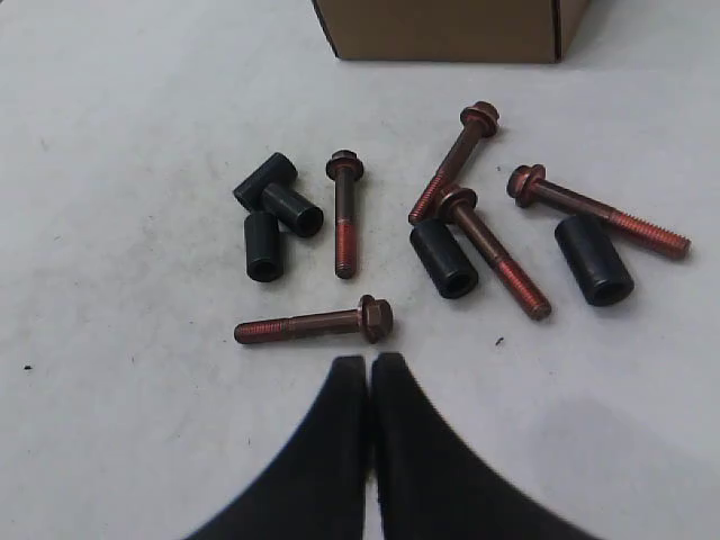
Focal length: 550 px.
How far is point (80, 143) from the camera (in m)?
0.42
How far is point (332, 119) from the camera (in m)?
0.34
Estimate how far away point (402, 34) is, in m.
0.33
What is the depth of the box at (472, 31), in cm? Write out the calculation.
Physical size ≈ 15.0 cm
Endpoints: (325, 31), (575, 31)
Apparent size = 575 − 325 = 250 px
Distance from the camera = focal length × physical size / apparent size = 550 × 15.0 / 250 = 33.0 cm
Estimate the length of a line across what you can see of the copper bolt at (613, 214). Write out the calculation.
Physical size ≈ 7.4 cm
Endpoints: (509, 179), (688, 239)
Apparent size = √((688 − 509)² + (239 − 179)²) = 189 px
